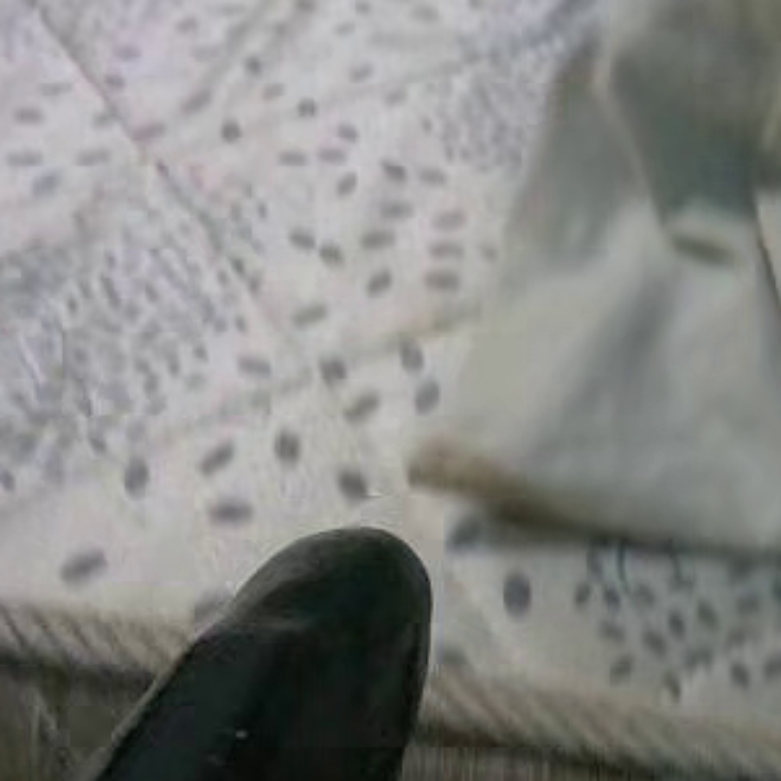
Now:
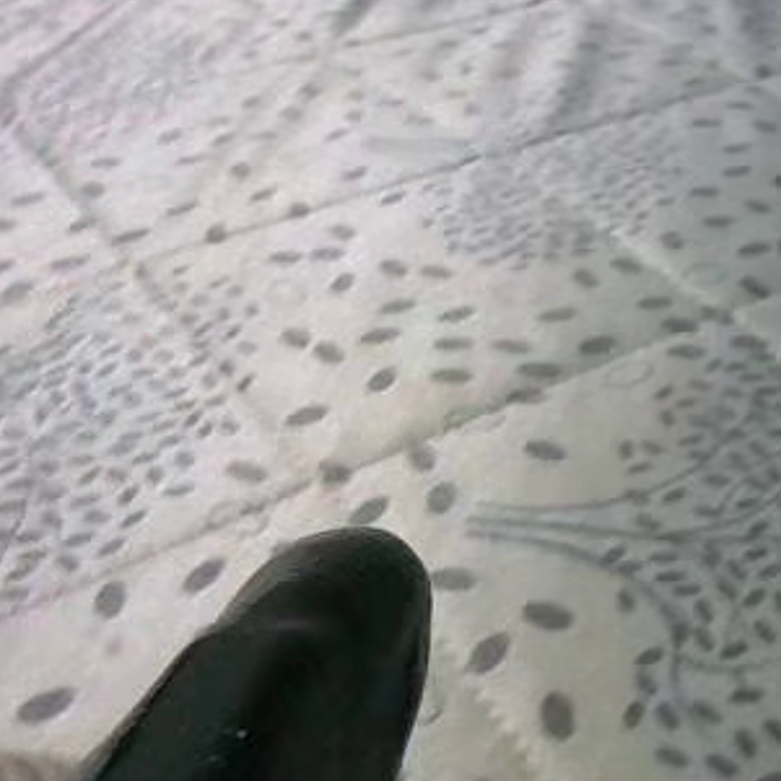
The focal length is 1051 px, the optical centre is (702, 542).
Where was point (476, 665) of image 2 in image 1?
[451, 548]
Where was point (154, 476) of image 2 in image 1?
[174, 367]
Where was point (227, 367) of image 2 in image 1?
[239, 265]
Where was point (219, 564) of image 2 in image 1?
[229, 450]
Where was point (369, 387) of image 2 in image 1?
[368, 290]
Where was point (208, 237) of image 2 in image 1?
[223, 133]
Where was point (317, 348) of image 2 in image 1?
[322, 250]
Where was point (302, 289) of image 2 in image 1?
[309, 190]
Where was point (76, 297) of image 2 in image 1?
[101, 191]
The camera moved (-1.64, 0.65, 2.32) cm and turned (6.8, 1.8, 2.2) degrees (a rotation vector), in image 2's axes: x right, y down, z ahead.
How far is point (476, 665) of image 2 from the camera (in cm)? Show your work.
In image 1: (451, 548)
Lens distortion: small
With the camera's turn undone = (451, 548) rotated by (-6.8, -1.8, -2.2) degrees = (416, 684)
Disparity in x = 416 - 476 = -60 px
Pixels from centre = 416 - 702 = -286 px
Depth = (focal length * move right - pixels from centre * move ahead) / disparity = (1051 * (-1.64) - (-286) * 2.32) / (-60) = (-1723.64 - (-663.52)) / (-60) = -1060.12 / (-60) = 17.7 cm
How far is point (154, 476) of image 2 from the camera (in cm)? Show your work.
In image 1: (174, 367)
Lens distortion: small
With the camera's turn undone = (174, 367) rotated by (-6.8, -1.8, -2.2) degrees = (134, 512)
Disparity in y = 512 - 476 = 36 px
Pixels from centre = 512 - 542 = -30 px
Depth = (focal length * move down - pixels from centre * move ahead) / disparity = (1051 * 0.65 - (-30) * 2.32) / 36 = (683.15 - (-69.6)) / 36 = 752.75 / 36 = 20.9 cm
